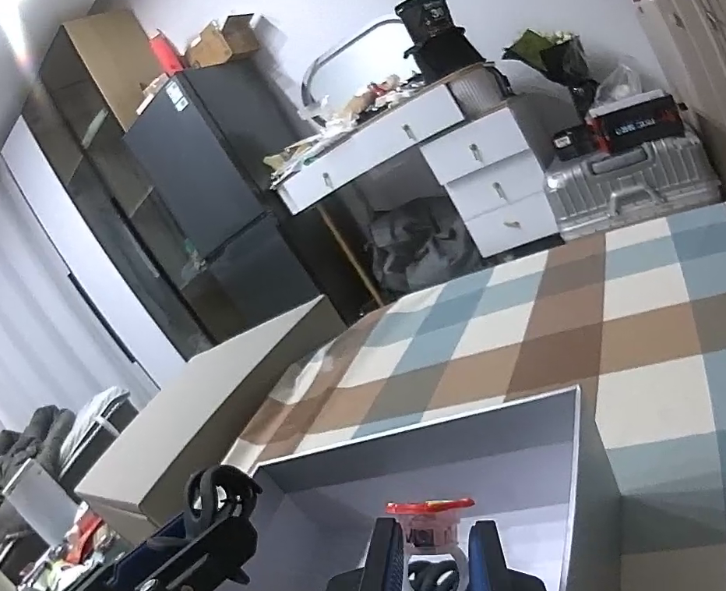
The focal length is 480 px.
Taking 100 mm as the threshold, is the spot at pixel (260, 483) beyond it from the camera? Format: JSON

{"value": true}

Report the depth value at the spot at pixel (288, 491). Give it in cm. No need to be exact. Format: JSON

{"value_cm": 26}

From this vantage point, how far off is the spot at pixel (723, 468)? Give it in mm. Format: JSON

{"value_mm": 149}

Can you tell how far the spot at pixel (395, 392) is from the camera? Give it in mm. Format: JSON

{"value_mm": 385}

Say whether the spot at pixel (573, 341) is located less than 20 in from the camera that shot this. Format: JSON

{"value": true}

